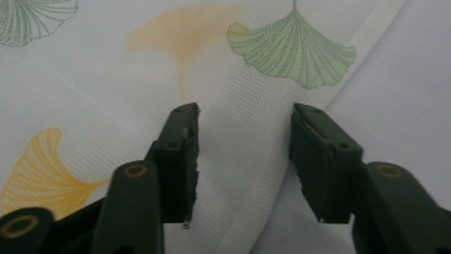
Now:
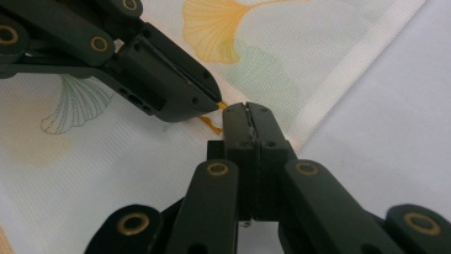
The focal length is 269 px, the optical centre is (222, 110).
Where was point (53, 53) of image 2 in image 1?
moved
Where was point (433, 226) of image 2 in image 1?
on the gripper
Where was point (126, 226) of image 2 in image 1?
on the gripper
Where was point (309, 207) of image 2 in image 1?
on the gripper
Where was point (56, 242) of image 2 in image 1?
out of view
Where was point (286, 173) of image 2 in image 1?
on the gripper
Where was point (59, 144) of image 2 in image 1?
out of view
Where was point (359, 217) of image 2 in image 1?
on the gripper
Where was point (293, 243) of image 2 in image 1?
on the gripper
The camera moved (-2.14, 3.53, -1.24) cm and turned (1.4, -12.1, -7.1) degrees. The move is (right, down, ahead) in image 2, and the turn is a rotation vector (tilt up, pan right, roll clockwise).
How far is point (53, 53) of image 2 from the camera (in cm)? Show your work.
Match in image 1: it moved, so can't triangulate
Depth by eye ≈ 7.8 cm
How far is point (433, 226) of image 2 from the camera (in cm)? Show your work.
Match in image 1: it moves with the camera, so can't triangulate
Depth by eye ≈ 5.2 cm
